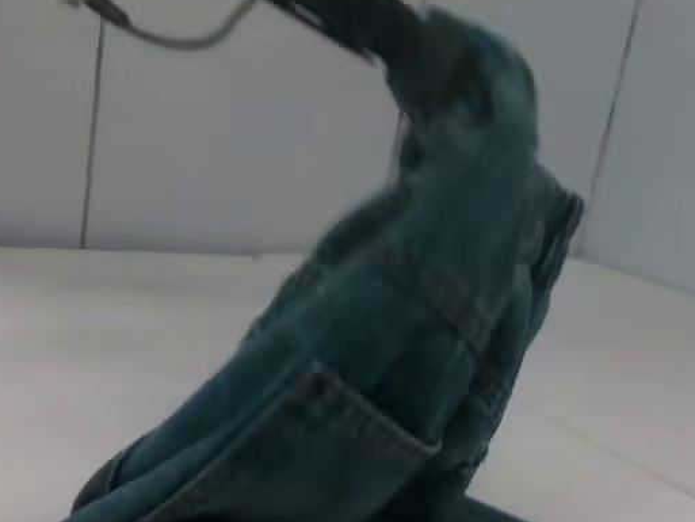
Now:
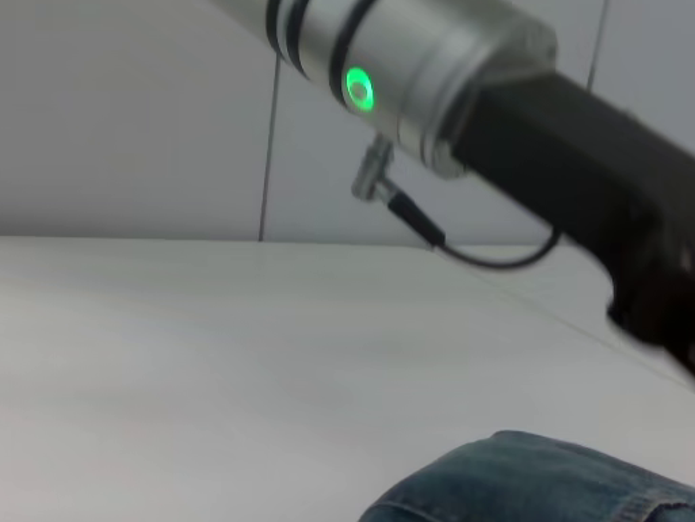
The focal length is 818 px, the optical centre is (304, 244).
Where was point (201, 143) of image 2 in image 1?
[16, 144]
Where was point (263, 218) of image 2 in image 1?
[85, 225]
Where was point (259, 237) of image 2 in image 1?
[80, 244]
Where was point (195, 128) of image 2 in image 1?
[10, 128]
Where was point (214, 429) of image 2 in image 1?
[9, 440]
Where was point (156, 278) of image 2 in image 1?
out of view
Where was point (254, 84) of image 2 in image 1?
[75, 86]
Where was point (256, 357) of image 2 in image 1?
[65, 366]
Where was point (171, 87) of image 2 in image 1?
out of view
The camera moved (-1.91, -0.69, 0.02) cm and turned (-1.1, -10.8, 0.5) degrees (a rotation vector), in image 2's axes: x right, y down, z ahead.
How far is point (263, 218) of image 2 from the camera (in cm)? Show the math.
In image 1: (85, 225)
Lens distortion: small
With the camera's turn undone = (85, 225) rotated by (1.1, 10.8, -0.5) degrees = (244, 211)
Parallax in x = 244 - 263 = -19 px
Pixels from centre = 244 - 304 = -60 px
Depth = (focal length × move right - pixels from centre × move ahead) / parallax = (818 × (-1.91) - (-60) × 0.02) / (-19) = (-1562.38 - (-1.2)) / (-19) = -1561.18 / (-19) = 82.2 cm
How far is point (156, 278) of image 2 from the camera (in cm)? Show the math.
In image 1: out of view, so can't triangulate
Estimated depth ≈ 68.5 cm
